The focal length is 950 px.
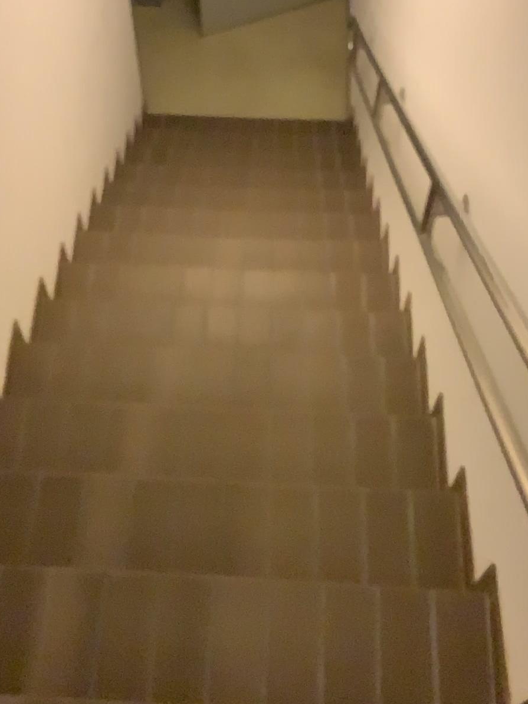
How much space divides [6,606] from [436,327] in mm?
1395

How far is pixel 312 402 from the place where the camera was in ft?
8.59

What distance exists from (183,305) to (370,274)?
720 mm

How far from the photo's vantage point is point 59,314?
3.06 metres

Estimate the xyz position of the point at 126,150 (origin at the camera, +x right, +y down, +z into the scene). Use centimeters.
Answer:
(-69, -101, 477)

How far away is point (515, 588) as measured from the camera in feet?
5.42

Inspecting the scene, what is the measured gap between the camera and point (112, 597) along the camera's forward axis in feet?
6.22

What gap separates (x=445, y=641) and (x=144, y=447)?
93 centimetres

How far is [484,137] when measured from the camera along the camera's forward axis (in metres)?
2.08

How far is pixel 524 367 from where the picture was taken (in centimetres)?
178

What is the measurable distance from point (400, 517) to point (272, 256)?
1606 millimetres

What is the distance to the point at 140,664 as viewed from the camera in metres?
1.74

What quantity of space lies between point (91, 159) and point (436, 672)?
2.82 metres

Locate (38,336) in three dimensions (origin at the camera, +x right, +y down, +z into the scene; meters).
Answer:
(-0.70, -0.05, 2.91)

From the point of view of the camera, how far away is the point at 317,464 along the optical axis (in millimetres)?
2364

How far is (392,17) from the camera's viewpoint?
12.0ft

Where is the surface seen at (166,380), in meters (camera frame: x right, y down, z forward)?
(-0.28, 0.08, 2.71)
